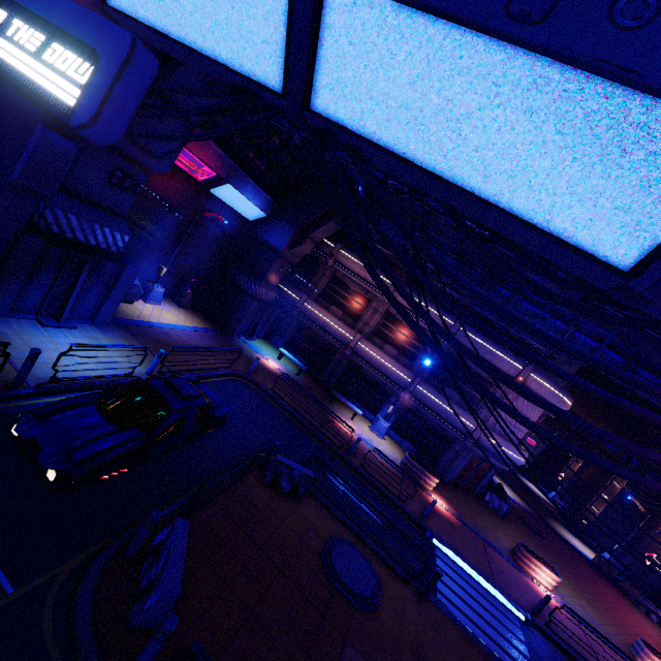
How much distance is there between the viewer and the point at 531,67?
3178 millimetres

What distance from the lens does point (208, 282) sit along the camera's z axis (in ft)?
74.3

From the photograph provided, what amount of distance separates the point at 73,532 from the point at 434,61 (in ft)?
31.4

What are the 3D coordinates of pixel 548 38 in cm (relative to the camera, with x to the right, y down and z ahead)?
(197, -263, 298)

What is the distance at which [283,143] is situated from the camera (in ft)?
58.5

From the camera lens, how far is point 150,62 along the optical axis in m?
2.72

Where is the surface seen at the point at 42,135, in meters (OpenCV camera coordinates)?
(-2.44, -1.65, 2.80)

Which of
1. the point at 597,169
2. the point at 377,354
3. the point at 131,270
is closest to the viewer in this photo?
the point at 597,169

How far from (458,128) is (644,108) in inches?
64.1

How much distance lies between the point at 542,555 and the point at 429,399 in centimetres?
1217

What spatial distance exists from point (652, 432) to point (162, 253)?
34.1 metres

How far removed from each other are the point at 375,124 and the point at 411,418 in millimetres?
21459

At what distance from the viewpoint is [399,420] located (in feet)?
76.8

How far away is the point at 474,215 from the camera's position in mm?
4363

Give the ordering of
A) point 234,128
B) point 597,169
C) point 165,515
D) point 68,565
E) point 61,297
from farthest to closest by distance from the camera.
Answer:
point 61,297 → point 165,515 → point 68,565 → point 234,128 → point 597,169

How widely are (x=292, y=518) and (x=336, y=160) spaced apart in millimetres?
9869

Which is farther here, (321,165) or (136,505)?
(136,505)

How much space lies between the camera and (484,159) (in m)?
3.82

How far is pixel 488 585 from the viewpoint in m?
13.8

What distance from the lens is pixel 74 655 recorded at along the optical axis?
16.3 ft

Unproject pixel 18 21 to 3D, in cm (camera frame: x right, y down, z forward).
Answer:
(-290, -287, 307)

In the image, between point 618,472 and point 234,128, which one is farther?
point 234,128

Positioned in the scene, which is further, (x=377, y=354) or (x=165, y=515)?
(x=377, y=354)
